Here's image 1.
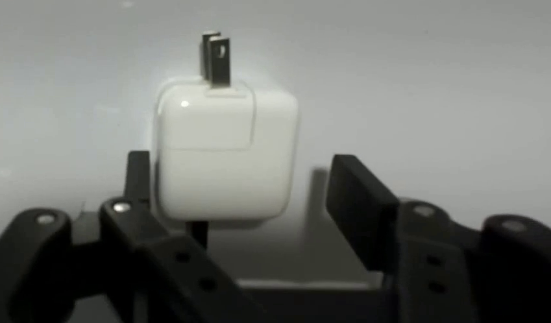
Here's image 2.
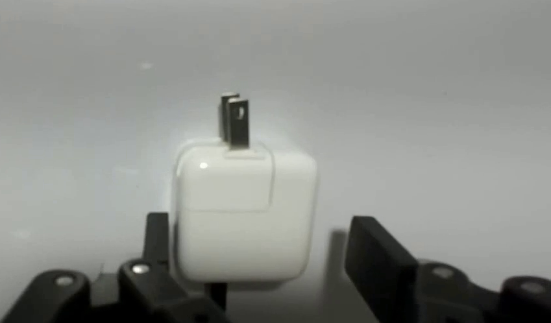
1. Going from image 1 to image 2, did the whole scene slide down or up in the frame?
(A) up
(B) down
(B) down
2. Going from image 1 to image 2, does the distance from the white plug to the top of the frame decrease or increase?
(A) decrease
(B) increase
(B) increase
